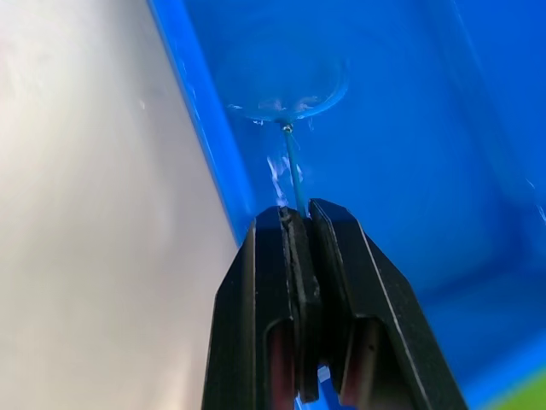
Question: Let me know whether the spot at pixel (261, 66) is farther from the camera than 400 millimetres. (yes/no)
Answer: No

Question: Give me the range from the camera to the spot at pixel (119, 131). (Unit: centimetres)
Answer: It's 17.8 centimetres away.

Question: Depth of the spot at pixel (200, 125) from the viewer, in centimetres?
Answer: Somewhere near 9.7 centimetres.

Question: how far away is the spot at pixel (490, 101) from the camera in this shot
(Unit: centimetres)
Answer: Looks like 20.7 centimetres.

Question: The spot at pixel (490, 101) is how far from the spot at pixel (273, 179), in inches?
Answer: roughly 6.0 inches

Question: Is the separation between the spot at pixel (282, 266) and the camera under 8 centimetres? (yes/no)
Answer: Yes

